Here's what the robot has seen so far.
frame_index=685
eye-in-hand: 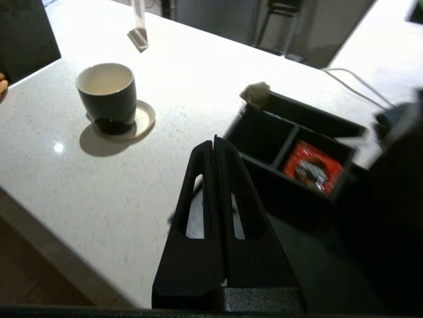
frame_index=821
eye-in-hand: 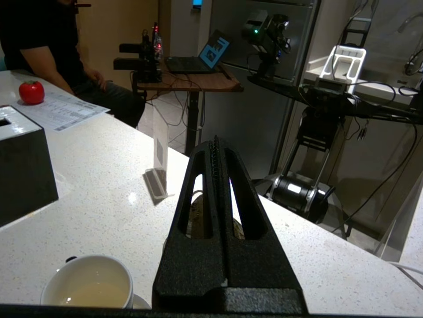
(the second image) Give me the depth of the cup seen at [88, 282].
30.9 centimeters
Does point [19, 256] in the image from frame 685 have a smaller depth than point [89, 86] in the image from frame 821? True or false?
true
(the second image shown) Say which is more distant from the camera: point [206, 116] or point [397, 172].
point [206, 116]
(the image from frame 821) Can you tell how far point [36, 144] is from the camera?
45.8 centimeters
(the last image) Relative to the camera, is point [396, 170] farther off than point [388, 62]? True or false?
false
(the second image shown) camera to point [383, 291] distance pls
42.7 centimeters
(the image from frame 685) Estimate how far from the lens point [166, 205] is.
38.7 centimeters
